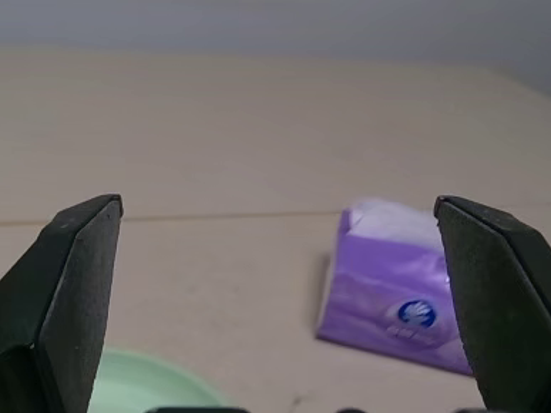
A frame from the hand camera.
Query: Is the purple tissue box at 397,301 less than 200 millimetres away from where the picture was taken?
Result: no
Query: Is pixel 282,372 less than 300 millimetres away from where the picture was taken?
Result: no
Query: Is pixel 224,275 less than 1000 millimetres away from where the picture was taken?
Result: yes
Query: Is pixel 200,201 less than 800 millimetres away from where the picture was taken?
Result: yes
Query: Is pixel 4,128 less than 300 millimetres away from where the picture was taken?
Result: no
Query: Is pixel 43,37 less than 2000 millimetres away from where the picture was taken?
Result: yes
